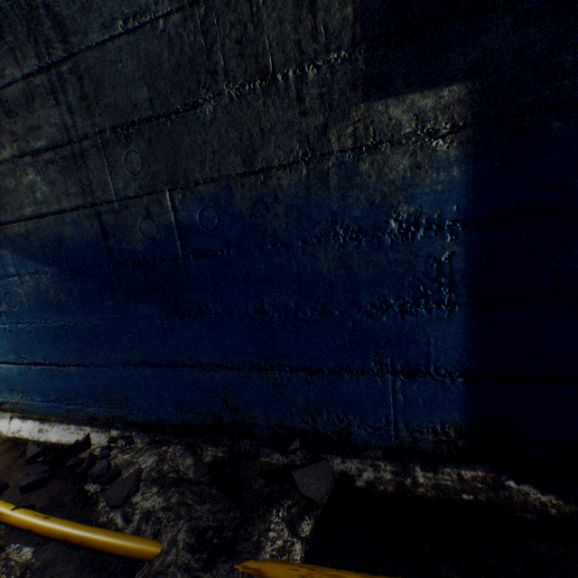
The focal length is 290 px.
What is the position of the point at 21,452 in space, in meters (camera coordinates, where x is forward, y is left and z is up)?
(2.12, 1.96, -1.20)

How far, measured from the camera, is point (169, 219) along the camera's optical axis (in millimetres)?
1477

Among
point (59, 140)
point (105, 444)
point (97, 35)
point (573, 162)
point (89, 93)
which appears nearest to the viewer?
point (573, 162)

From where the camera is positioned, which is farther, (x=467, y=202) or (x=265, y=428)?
(x=265, y=428)

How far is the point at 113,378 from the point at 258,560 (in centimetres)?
137

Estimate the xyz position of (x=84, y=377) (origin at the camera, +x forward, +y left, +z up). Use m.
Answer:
(1.99, 1.41, -0.61)

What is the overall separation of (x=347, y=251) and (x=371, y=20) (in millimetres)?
828

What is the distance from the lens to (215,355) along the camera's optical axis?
1614 millimetres

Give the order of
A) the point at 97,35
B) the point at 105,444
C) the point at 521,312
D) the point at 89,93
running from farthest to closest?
1. the point at 105,444
2. the point at 89,93
3. the point at 97,35
4. the point at 521,312

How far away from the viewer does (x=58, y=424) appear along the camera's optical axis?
2178 mm

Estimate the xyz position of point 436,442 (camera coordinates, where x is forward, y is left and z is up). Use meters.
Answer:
(1.37, -0.70, -0.72)

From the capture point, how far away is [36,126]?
5.13 ft

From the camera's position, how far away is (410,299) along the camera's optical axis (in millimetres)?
1236

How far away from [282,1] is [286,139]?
471 mm

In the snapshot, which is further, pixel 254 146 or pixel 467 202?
pixel 254 146

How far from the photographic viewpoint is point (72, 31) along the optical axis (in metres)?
1.33

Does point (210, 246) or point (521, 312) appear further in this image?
point (210, 246)

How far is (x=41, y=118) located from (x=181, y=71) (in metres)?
0.89

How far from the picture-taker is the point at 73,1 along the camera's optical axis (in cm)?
128

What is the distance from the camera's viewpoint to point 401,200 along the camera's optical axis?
3.77ft

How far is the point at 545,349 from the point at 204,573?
1.61 m

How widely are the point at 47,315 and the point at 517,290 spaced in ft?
8.65

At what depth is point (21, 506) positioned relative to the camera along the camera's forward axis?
158 cm
